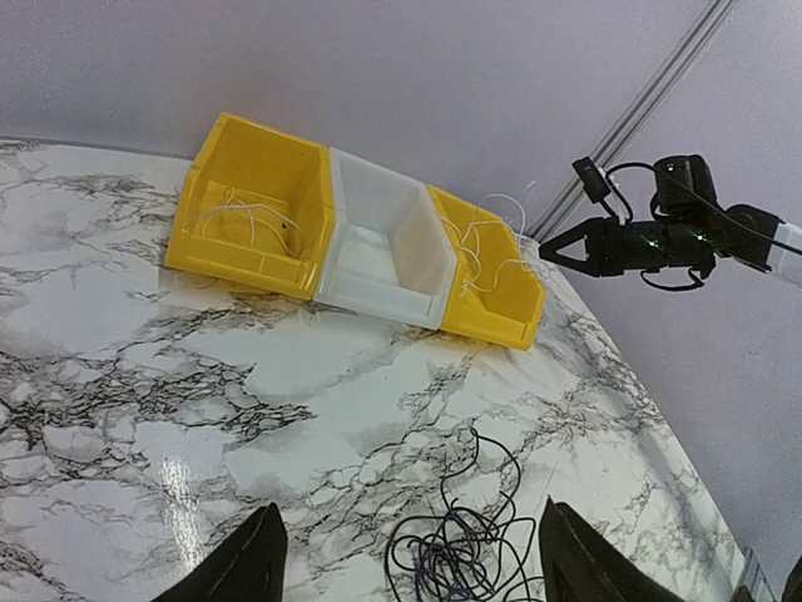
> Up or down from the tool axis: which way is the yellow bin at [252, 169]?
Up.
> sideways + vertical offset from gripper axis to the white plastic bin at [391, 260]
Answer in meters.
Left: 0.022 meters, then down: 0.060 meters.
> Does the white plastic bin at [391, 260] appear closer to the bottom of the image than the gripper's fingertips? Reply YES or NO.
NO.
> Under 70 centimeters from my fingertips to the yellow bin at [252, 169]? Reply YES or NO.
YES.
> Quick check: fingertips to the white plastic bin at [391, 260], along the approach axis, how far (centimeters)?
39.1 centimeters.
